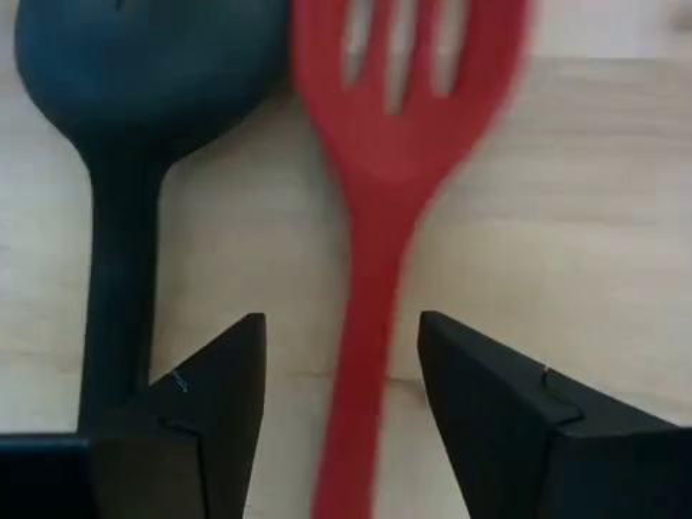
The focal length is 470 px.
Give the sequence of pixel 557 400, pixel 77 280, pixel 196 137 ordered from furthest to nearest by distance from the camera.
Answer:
pixel 77 280 > pixel 196 137 > pixel 557 400

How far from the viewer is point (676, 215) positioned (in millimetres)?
130

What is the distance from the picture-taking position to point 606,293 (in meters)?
0.131

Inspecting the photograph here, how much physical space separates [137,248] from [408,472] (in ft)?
0.309

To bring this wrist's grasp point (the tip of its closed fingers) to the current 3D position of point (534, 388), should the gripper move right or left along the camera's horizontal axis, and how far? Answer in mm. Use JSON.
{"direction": "right", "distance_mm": 27}

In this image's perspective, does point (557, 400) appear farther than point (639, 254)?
No

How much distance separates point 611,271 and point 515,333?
3.0cm

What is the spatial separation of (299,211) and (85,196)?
6.1 centimetres

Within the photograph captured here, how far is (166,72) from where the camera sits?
9.9 cm

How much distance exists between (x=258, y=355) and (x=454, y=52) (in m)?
0.090

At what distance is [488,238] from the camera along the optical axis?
5.10 inches

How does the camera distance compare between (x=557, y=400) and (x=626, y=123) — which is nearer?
(x=557, y=400)

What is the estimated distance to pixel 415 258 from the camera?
13.0 centimetres

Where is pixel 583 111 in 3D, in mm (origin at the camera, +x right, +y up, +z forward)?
(63, 39, 129)

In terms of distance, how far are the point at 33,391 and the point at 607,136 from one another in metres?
0.175

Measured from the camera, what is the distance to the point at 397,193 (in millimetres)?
113

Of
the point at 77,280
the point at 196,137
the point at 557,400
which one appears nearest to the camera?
the point at 557,400

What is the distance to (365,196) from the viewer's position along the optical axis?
0.113 meters

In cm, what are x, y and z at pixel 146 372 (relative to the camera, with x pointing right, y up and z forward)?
(-5.3, -3.0, 12.0)

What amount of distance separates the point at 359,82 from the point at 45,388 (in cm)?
12.2

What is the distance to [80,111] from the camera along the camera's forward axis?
3.96 inches

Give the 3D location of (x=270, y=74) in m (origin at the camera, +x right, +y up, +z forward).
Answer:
(-0.018, 0.043, 0.108)

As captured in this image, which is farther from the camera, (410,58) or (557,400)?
(410,58)

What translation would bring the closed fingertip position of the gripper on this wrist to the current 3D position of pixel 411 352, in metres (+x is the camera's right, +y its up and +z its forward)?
(0.016, -0.008, 0.021)

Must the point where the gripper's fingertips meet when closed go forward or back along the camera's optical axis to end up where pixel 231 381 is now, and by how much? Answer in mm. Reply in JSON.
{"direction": "back", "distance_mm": 38}

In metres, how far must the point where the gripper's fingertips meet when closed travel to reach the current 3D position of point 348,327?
0.007

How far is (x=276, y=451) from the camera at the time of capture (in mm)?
130
